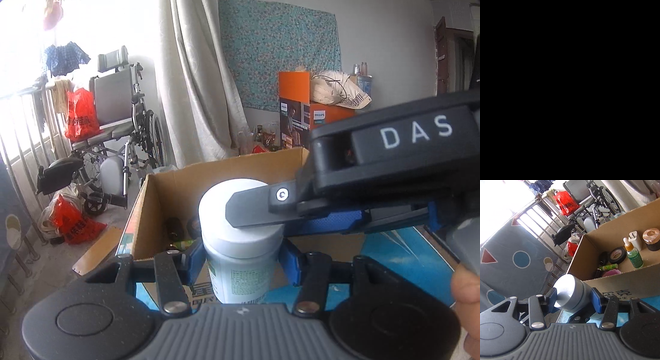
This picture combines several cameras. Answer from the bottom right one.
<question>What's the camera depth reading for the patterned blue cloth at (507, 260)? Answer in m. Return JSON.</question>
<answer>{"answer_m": 1.233}</answer>
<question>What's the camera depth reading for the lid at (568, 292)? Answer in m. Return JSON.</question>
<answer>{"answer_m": 0.135}</answer>
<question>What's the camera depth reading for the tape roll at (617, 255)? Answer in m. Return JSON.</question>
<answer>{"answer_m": 0.387}</answer>
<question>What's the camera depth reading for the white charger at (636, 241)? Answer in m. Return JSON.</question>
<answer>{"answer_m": 0.311}</answer>
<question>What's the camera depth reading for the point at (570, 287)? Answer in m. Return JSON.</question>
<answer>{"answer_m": 0.138}</answer>
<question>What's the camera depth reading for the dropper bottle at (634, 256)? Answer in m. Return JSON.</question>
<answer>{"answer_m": 0.272}</answer>
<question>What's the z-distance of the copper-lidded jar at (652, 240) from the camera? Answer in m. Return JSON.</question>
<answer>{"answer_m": 0.259}</answer>
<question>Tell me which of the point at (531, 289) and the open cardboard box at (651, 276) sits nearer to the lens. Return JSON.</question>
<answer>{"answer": "open cardboard box at (651, 276)"}</answer>
